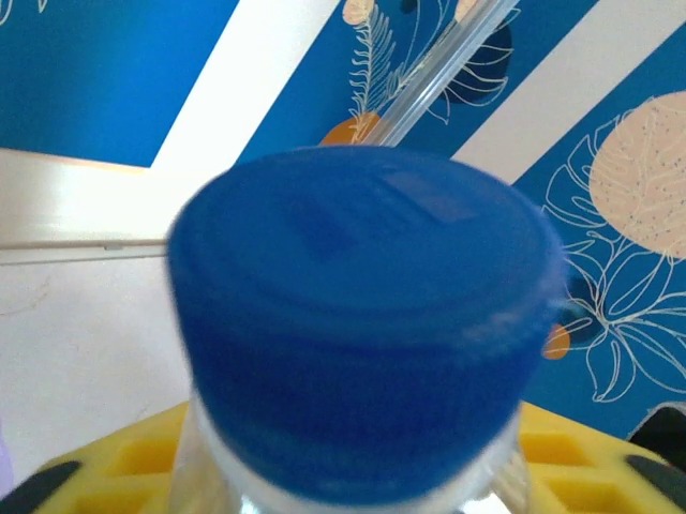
<question>In terms of depth, which comes first from the camera: the spot at pixel 645,343 or the spot at pixel 8,241?</question>
<answer>The spot at pixel 8,241.</answer>
<question>how far the spot at pixel 458,48 from the spot at pixel 8,241</question>
<answer>About 0.71 metres.</answer>
<question>What distance separates the spot at pixel 239,121 from the spot at pixel 70,469?</question>
<answer>About 0.57 metres.</answer>
<question>Range to the spot at pixel 70,469?</question>
<answer>About 0.06 metres.</answer>
<question>Next, the distance between the spot at pixel 21,397 and the spot at pixel 225,86.</question>
<answer>About 0.40 metres.</answer>
<question>Looking at this photo, what's the depth of the spot at pixel 225,86?</question>
<answer>About 0.52 metres.</answer>
<question>between the spot at pixel 21,397 and the spot at pixel 458,48 which is further from camera</question>
<answer>The spot at pixel 458,48.</answer>
<question>How far away does the spot at pixel 239,121 sit from the point where this was shot?</question>
<answer>About 0.58 metres.</answer>
